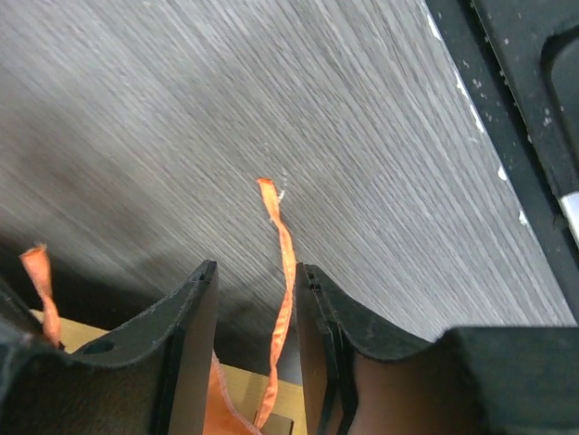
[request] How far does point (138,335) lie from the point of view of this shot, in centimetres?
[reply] ~7.7cm.
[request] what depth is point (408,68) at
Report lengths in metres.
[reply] ~0.151m.
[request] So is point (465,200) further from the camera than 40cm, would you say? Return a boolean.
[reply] False
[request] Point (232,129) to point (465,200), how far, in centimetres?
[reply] ~11.1cm.
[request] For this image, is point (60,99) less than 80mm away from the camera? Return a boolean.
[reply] False
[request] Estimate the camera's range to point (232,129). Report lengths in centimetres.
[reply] ~18.1cm.
